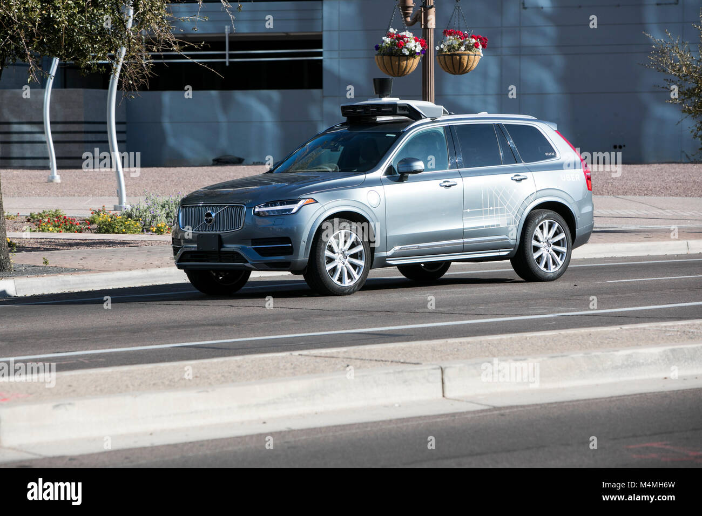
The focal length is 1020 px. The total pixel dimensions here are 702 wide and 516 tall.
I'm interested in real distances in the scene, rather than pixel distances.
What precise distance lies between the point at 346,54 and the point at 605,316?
3649 centimetres

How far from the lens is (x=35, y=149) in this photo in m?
44.8

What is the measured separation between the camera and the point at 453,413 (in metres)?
6.20

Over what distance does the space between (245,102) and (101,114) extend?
21.3ft

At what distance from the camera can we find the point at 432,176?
37.9ft

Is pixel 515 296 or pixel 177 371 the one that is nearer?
pixel 177 371

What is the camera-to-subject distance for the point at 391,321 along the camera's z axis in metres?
9.45

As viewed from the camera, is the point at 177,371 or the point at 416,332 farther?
the point at 416,332

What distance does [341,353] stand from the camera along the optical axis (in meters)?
7.12

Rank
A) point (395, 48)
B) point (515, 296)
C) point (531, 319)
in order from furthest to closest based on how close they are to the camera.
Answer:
point (395, 48), point (515, 296), point (531, 319)

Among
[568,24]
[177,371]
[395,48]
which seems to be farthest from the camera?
[568,24]

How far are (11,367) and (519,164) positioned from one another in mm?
6818

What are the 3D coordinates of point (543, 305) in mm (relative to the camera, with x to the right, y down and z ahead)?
(1974, 490, 10461)

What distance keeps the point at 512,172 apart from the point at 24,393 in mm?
7354

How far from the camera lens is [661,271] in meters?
13.8

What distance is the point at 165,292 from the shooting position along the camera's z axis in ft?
40.7

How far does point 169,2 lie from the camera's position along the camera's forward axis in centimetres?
1566

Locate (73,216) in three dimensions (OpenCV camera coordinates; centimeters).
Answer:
(-606, -92, 2231)

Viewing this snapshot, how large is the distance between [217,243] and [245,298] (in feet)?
3.37

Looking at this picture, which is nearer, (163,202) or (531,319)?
(531,319)

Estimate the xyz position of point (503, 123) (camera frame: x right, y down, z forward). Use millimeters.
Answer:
(1844, -1628, 12375)

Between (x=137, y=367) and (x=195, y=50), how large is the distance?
43.8 m
